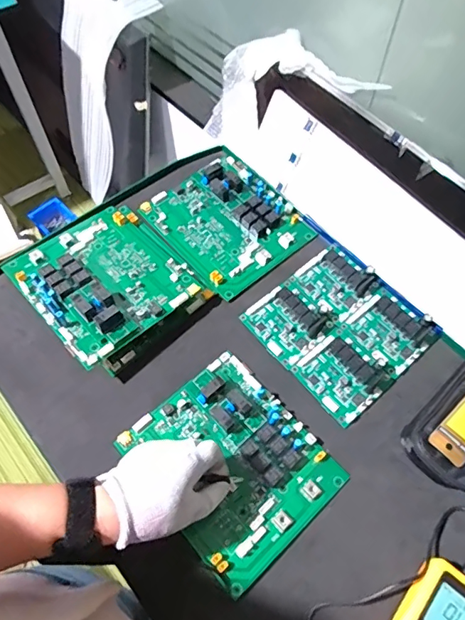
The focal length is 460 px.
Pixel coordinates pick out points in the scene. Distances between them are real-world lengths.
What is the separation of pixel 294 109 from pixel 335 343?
0.633 metres

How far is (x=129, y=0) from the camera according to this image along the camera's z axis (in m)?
1.204

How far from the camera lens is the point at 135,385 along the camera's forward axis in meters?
0.552

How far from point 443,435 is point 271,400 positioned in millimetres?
188

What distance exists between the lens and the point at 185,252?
0.637m

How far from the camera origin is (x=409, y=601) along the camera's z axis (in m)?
0.441

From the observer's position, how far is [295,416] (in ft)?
1.760

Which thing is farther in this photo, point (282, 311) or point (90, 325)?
point (282, 311)

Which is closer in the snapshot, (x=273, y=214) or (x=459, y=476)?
(x=459, y=476)

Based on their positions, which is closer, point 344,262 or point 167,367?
point 167,367

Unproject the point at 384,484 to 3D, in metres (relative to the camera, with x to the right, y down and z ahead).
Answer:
(0.168, 0.193, 0.509)

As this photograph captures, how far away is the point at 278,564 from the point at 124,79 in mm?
1248

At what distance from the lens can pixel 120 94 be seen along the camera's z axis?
1.311 metres

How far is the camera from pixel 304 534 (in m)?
0.480

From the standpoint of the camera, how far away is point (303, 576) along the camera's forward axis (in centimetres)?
45.6

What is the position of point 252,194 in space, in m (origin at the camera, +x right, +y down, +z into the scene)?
(0.028, -0.168, 0.671)

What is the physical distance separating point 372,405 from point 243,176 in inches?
14.89

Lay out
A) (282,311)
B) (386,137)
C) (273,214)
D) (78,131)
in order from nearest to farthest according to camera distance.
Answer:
(282,311) < (273,214) < (386,137) < (78,131)

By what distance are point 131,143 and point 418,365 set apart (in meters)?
1.129

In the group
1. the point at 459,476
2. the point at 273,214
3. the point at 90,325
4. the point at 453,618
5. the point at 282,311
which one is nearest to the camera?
the point at 453,618

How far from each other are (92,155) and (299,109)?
81.2 cm

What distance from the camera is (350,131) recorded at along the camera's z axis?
0.928m

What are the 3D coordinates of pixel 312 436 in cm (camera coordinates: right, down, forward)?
(9.1, 14.3, 52.2)
